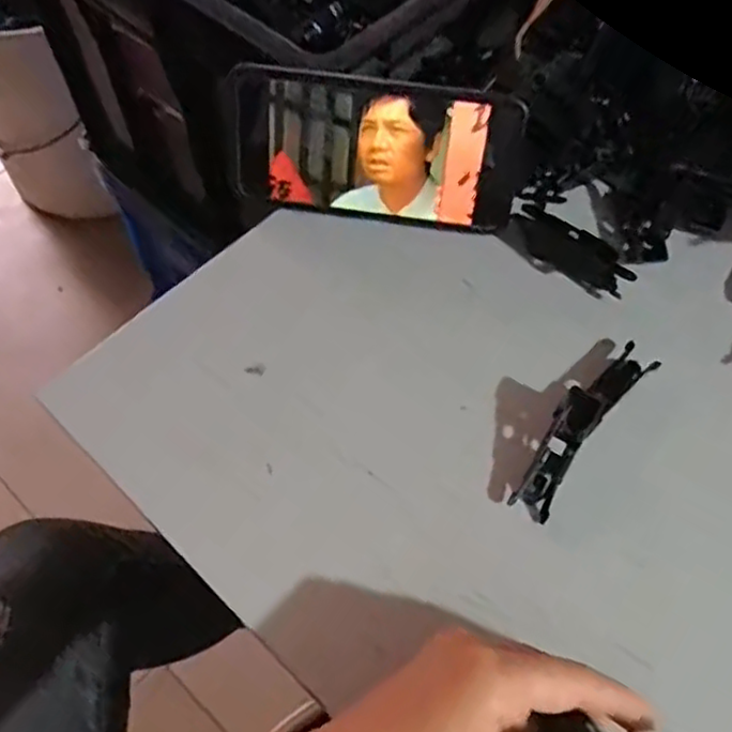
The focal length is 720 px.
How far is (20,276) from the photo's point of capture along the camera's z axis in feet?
3.75

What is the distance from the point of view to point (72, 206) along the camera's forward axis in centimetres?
108.1

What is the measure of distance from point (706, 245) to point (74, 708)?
1.594 ft

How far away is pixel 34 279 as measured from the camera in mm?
1135

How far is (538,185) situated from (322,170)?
0.14 m

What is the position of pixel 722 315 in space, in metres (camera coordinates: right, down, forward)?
(0.202, -0.029, 0.407)

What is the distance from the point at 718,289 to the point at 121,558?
1.324ft

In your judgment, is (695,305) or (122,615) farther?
(122,615)

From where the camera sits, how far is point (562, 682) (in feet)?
0.89

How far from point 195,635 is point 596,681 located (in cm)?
30.8

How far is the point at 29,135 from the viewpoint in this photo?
3.648 ft

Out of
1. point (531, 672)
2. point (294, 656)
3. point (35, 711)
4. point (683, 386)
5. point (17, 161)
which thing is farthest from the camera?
point (17, 161)

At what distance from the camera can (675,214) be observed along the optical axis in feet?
1.47

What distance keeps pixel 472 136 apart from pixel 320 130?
8.8cm

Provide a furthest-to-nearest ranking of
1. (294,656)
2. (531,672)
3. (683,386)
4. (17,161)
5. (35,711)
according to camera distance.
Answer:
1. (17,161)
2. (35,711)
3. (683,386)
4. (294,656)
5. (531,672)

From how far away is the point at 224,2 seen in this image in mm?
563

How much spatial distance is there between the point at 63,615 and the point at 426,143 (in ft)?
1.19

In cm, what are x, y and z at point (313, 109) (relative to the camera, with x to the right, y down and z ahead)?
(-3.0, -14.7, 41.1)

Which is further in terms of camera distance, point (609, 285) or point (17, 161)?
point (17, 161)

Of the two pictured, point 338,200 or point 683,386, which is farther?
point 338,200

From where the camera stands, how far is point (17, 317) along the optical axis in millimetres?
1109

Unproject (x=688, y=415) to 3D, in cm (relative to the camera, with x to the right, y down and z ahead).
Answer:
(16.9, 2.6, 37.6)

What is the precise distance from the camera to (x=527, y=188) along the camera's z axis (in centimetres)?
46.0
